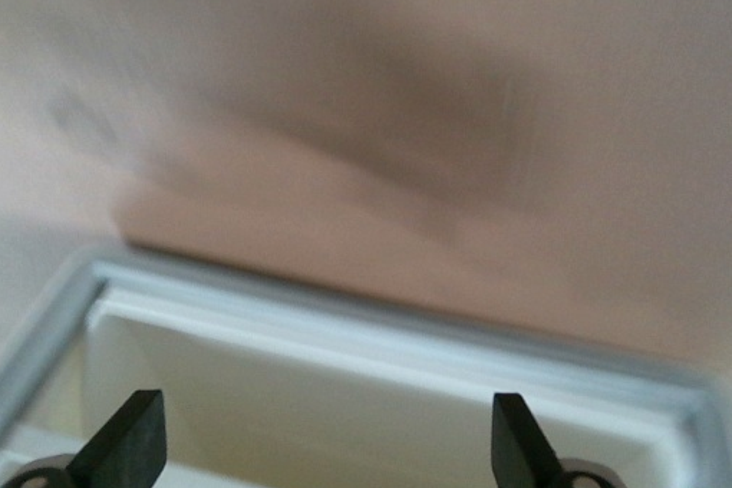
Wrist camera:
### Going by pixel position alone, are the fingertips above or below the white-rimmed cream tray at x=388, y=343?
below

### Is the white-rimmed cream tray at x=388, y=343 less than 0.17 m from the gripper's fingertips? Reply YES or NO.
YES

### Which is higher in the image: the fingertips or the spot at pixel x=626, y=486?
the fingertips

